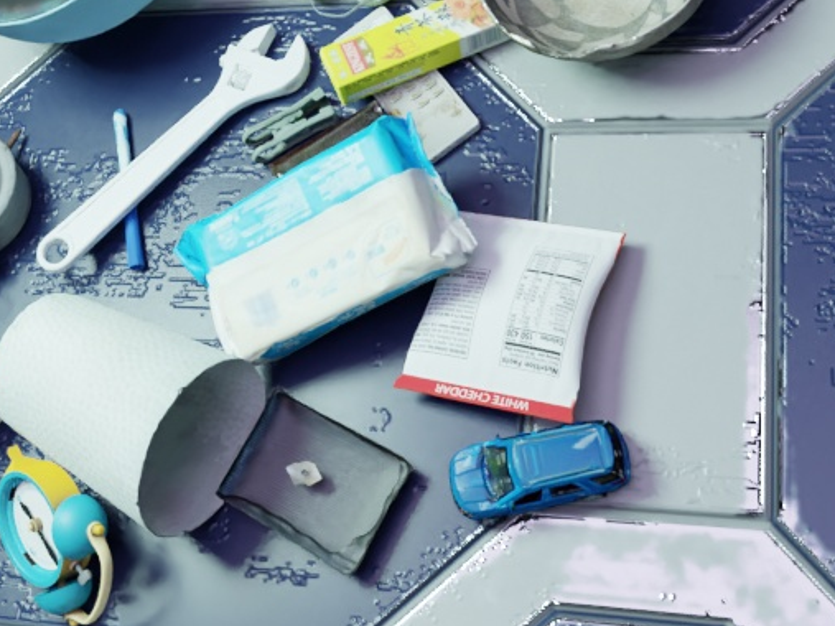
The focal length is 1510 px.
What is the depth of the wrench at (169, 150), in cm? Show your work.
Opposite edges: (36, 249), (305, 40)
Actual size across the view: about 27.0 cm
Size in the image = sqrt((305 - 36)^2 + (249 - 40)^2) = 341 px
Distance from the camera = focal length * actual size / size in the image = 1510 * 27.0 / 341 = 119.6 cm
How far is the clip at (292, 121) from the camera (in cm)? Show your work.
Opposite edges: (249, 153), (335, 99)
Actual size across the view: about 7.9 cm
Size in the image = sqrt((335 - 249)^2 + (153 - 99)^2) = 102 px
Distance from the camera = focal length * actual size / size in the image = 1510 * 7.9 / 102 = 117.0 cm
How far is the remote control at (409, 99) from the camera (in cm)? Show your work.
Opposite edges: (356, 24), (459, 146)
Actual size across the view: about 12.4 cm
Size in the image = sqrt((459 - 356)^2 + (146 - 24)^2) = 160 px
Distance from the camera = focal length * actual size / size in the image = 1510 * 12.4 / 160 = 117.0 cm
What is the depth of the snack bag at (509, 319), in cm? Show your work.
Opposite edges: (534, 220), (481, 406)
Actual size across the view: about 13.4 cm
Size in the image = sqrt((534 - 481)^2 + (406 - 220)^2) = 193 px
Distance from the camera = focal length * actual size / size in the image = 1510 * 13.4 / 193 = 104.8 cm
